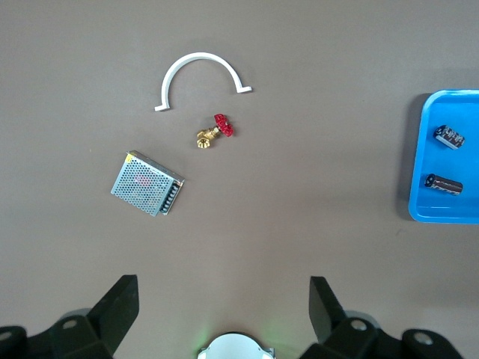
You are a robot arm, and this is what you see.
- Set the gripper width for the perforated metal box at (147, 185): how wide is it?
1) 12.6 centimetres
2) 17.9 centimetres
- 1
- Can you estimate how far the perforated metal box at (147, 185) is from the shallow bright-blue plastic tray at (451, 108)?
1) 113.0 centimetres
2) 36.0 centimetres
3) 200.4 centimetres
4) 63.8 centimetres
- 4
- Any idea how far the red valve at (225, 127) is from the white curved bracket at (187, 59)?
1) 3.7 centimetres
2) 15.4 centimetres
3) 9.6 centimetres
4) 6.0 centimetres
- 2
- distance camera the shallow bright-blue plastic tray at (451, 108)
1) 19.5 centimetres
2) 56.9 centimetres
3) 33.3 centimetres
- 2
